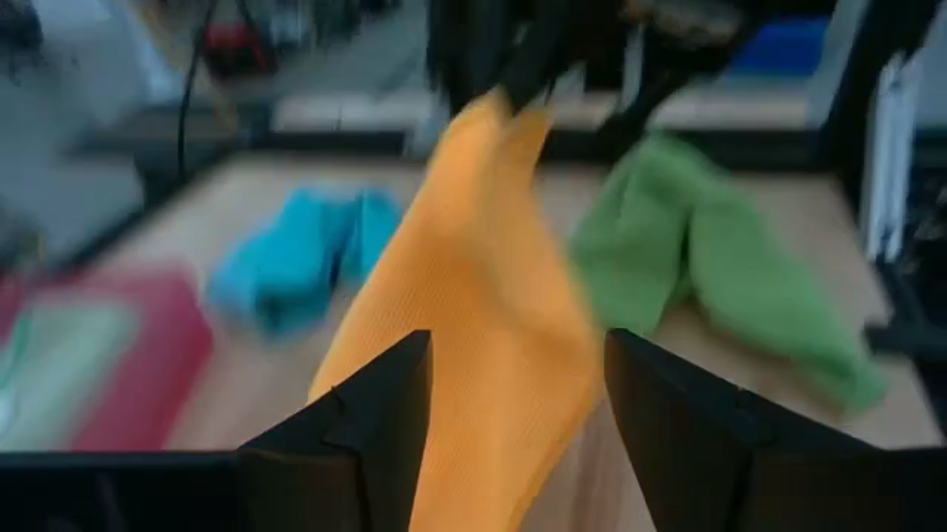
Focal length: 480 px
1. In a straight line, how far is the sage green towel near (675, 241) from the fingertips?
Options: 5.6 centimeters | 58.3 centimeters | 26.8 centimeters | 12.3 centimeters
26.8 centimeters
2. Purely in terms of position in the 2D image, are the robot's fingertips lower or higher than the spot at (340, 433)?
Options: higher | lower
higher
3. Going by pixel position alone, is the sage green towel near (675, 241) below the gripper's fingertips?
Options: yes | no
no
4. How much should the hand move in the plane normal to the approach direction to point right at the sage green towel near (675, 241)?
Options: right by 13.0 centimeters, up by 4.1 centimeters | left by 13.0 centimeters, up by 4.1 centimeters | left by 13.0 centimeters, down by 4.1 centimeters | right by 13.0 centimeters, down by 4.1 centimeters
right by 13.0 centimeters, down by 4.1 centimeters
